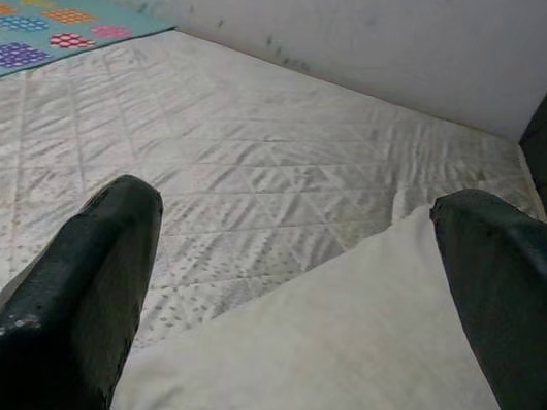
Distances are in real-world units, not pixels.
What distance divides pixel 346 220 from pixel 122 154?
41.8cm

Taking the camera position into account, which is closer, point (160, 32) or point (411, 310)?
point (411, 310)

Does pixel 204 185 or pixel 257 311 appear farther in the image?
pixel 204 185

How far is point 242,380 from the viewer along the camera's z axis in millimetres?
338

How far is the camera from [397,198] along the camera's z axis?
33.09 inches

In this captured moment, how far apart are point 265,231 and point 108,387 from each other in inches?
23.65

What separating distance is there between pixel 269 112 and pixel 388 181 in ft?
1.117

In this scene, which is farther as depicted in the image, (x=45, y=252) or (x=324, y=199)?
(x=324, y=199)

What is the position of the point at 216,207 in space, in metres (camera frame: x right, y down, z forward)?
(-0.093, 0.004, 0.692)

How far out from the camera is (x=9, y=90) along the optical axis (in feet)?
2.817

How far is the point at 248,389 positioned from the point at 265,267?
0.286 metres

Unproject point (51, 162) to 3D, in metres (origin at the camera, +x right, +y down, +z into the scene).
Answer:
(-0.371, -0.072, 0.694)

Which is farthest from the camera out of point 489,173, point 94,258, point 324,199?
point 489,173

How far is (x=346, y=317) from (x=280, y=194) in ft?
1.311

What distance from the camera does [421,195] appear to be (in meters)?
0.869

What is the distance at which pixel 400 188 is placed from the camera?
0.875 metres

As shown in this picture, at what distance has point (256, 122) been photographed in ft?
3.191

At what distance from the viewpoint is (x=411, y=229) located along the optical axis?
1.727ft

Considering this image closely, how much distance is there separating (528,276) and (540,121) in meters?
1.228

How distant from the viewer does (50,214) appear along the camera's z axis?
1.960 feet

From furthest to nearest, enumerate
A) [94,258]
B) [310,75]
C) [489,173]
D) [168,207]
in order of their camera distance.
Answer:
[310,75] > [489,173] > [168,207] > [94,258]

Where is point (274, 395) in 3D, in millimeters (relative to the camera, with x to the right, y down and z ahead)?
(0, 142, 324)

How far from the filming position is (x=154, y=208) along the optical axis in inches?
3.77
